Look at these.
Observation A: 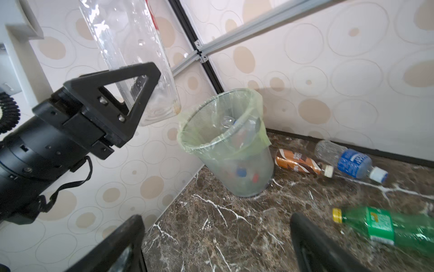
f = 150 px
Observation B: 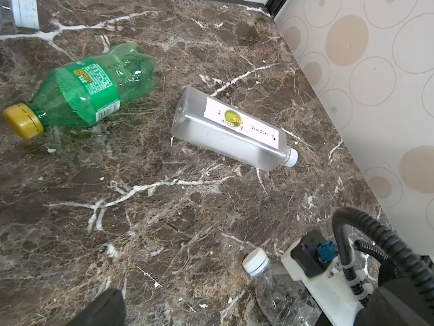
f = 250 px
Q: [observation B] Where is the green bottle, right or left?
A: left
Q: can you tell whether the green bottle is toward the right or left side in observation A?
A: right
